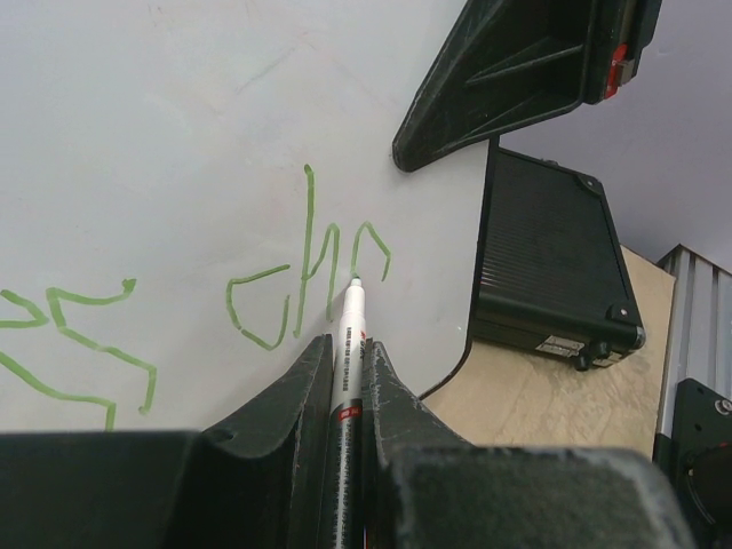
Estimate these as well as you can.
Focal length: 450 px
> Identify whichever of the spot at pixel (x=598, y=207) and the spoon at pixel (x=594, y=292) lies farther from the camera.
not in view
> Check whether the distance from the camera to the whiteboard at pixel (x=172, y=116) is below 0.22 m.
yes
> What is the distance between the camera and the spot at pixel (x=281, y=245)?
around 0.16 m
